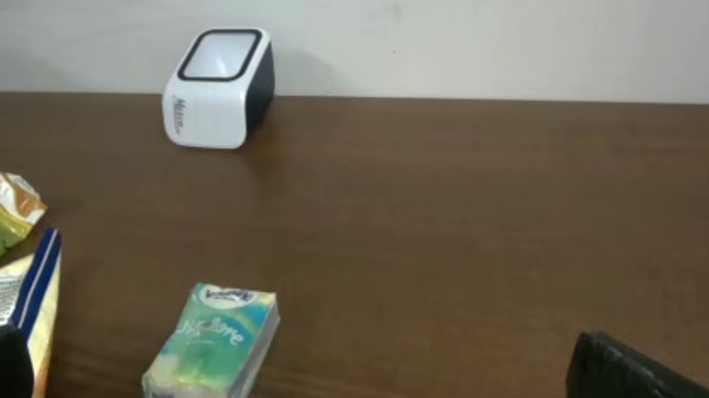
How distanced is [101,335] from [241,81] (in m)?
0.277

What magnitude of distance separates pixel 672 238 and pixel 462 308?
165 mm

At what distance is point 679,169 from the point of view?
0.480 meters

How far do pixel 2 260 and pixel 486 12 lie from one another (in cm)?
49.4

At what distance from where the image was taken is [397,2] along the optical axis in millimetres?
573

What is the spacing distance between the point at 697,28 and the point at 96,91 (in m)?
0.687

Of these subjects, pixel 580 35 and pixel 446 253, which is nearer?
pixel 446 253

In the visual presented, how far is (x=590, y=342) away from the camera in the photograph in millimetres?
96

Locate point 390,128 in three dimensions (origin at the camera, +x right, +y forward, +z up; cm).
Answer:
(3.5, 56.8, 7.2)

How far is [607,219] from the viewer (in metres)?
0.426

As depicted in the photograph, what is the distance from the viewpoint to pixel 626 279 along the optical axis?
1.224 ft

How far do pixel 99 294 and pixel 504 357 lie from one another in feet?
0.859

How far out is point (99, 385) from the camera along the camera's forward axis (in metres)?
0.308

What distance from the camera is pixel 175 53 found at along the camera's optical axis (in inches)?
25.66

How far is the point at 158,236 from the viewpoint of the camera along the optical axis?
0.427m

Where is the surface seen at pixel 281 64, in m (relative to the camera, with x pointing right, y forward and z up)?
(-0.086, 0.636, 0.158)

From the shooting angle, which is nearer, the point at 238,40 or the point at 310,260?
the point at 310,260

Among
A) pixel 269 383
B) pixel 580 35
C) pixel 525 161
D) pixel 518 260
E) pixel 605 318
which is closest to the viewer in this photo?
pixel 269 383

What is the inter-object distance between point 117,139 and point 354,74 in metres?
0.274

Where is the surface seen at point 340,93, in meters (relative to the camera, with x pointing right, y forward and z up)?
(-0.017, 0.643, 0.124)

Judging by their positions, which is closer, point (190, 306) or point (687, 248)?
point (190, 306)

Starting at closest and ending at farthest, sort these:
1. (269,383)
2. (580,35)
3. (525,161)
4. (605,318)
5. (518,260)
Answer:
(269,383), (605,318), (518,260), (525,161), (580,35)

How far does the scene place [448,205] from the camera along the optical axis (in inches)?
17.63
